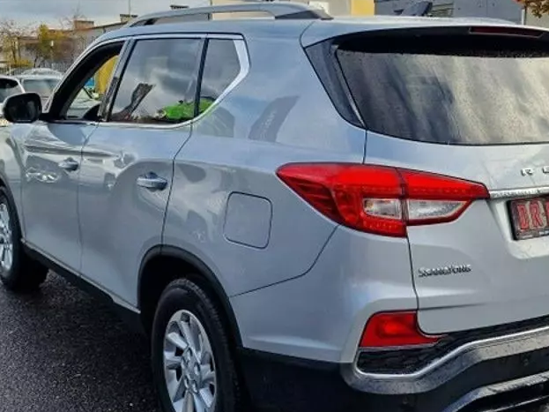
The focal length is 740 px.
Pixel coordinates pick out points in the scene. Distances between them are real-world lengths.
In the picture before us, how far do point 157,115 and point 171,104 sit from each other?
0.11 meters

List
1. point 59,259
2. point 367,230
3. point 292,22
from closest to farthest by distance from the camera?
point 367,230
point 292,22
point 59,259

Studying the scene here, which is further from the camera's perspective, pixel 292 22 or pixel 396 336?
pixel 292 22

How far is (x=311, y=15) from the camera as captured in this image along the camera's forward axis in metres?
2.90

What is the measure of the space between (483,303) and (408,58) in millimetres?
898

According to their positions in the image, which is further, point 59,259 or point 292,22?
point 59,259

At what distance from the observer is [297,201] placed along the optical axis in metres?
2.44

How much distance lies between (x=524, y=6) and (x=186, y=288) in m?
7.47

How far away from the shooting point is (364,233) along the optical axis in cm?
229

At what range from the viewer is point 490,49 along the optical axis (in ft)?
9.18

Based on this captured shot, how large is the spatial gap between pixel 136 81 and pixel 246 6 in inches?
31.3

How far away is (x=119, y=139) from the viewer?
361cm

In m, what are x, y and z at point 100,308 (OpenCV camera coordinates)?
(-1.19, 0.70, 5.18)

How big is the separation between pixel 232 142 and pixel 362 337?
0.92 meters

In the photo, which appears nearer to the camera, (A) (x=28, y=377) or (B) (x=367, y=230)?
(B) (x=367, y=230)

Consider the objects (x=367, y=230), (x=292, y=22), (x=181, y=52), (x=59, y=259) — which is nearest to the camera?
(x=367, y=230)

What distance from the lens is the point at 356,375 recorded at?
2377mm

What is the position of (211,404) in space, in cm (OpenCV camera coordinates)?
(-25, 80, 302)

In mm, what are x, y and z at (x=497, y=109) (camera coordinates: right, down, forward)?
(806, -347, 2610)

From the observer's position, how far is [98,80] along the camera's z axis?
4.43 meters

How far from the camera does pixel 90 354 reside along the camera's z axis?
4353mm

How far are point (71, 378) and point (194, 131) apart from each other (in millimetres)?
1723

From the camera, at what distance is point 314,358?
244cm
